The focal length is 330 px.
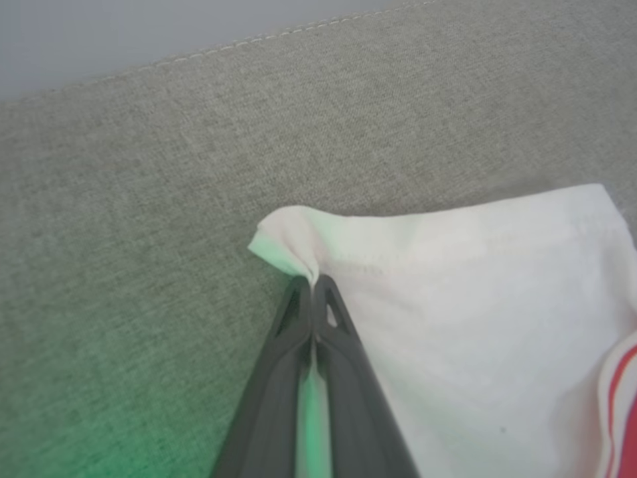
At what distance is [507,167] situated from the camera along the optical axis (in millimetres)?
135

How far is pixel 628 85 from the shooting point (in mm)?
165

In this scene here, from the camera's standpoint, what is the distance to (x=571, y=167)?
0.14m

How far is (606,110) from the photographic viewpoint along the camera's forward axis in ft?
0.51

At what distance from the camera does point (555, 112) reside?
0.15 m

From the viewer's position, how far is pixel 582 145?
5.78 inches

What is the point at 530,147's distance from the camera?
14.1cm

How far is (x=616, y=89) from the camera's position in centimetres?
16.2

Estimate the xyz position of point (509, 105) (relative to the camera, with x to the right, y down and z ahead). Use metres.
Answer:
(0.087, -0.061, 0.143)

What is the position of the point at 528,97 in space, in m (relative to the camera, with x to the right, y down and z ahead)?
(0.098, -0.066, 0.147)

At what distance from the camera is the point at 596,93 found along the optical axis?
158mm
